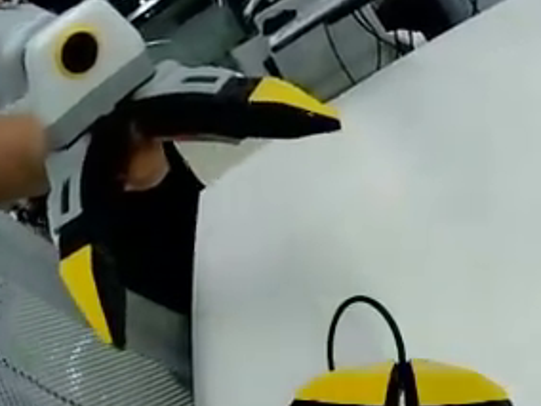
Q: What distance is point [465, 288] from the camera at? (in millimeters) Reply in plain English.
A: Somewhere near 172 millimetres.
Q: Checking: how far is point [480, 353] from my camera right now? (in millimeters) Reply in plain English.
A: It's roughly 141 millimetres from the lens.
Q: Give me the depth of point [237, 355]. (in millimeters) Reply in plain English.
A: Looks like 242 millimetres.
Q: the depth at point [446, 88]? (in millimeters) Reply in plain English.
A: I'd estimate 356 millimetres.
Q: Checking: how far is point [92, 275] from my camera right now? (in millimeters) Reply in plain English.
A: Depth: 162 millimetres.
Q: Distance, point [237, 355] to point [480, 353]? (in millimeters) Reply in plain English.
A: Close to 150 millimetres.
